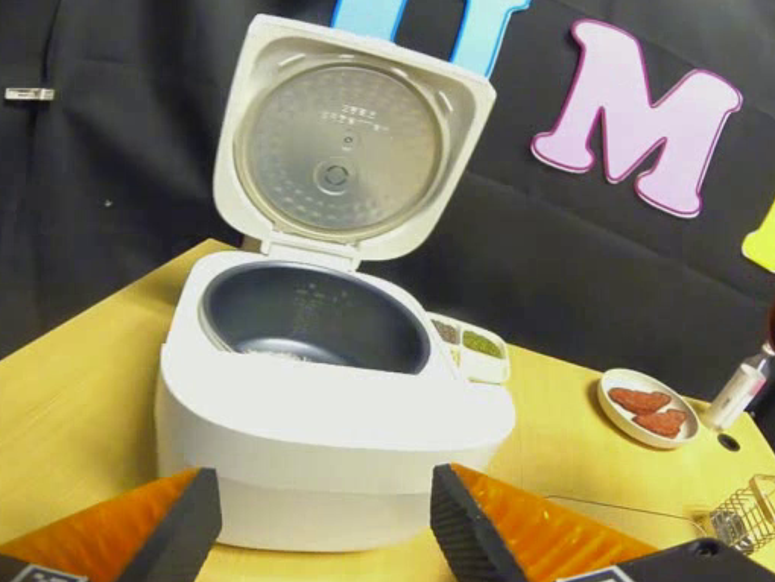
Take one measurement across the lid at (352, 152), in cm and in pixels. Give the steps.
Physical size: about 24.3 cm
Edge pixels: (223, 122), (457, 178)
Apparent size = sqrt((457 - 223)^2 + (178 - 122)^2) = 241 px
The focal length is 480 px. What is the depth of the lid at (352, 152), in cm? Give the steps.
Distance from the camera = focal length * physical size / apparent size = 480 * 24.3 / 241 = 48.4 cm
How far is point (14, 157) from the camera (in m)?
0.794
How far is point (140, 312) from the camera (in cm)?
62.3
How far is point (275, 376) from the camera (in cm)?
26.6
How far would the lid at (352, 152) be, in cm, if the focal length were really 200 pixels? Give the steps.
Distance from the camera = focal length * physical size / apparent size = 200 * 24.3 / 241 = 20.2 cm
